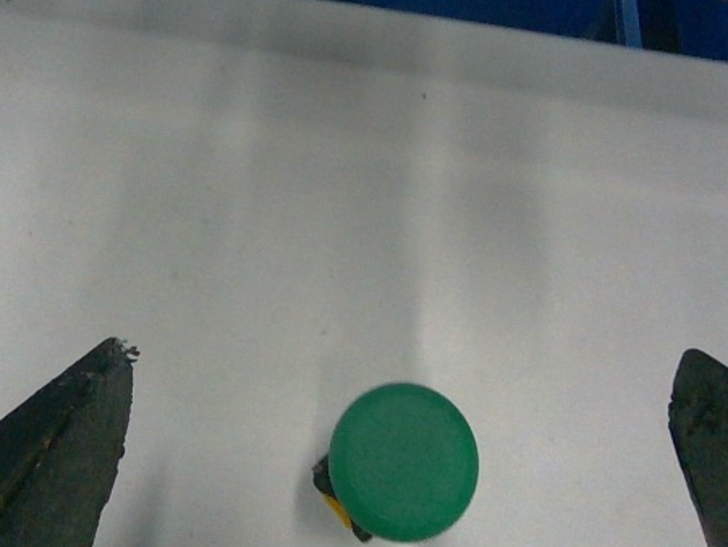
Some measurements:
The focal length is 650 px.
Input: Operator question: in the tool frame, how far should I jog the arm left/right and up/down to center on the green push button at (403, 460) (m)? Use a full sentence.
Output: It's 0.007 metres to the right and 0.062 metres down in the gripper's frame.
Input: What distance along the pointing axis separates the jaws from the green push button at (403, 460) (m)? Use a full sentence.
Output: Ignoring sideways offset, the green push button at (403, 460) is ahead of the fingertips along the gripper's pointing direction by 0.031 metres.
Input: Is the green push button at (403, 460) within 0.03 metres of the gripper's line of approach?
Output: No.
